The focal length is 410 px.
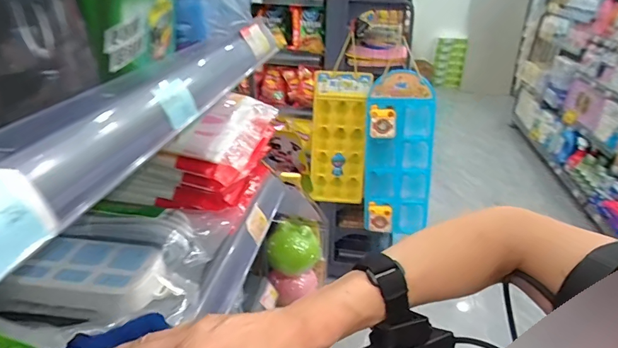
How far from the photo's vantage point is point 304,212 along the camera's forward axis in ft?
2.520

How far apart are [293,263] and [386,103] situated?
1008mm

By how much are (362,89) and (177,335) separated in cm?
147.0

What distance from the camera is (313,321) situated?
0.916 ft

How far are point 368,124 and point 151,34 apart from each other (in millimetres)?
1437

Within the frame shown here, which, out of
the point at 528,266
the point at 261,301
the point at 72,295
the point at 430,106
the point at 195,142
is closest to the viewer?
the point at 528,266

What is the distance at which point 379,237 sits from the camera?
2.004 m

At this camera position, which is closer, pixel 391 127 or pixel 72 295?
pixel 72 295

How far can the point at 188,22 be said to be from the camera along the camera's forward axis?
0.360 meters

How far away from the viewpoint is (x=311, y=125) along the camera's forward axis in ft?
5.834

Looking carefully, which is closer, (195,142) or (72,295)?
(72,295)

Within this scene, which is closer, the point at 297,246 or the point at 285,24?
the point at 297,246

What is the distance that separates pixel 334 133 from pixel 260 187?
1124 millimetres

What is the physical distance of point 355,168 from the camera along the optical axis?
175.3cm

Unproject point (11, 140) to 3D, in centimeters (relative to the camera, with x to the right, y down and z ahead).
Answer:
(-13.7, -1.5, 18.8)

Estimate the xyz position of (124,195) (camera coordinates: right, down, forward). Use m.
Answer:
(-0.233, 0.027, 0.516)

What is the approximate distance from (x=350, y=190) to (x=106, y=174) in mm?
1580

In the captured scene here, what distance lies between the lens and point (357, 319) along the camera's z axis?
0.936 feet

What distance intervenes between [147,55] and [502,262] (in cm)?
30.7

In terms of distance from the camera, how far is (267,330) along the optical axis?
269 millimetres

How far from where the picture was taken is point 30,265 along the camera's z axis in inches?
16.26

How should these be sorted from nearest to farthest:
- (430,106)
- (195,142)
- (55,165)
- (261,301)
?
(55,165) → (195,142) → (261,301) → (430,106)

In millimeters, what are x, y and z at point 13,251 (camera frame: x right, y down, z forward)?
(-119, 31, 165)
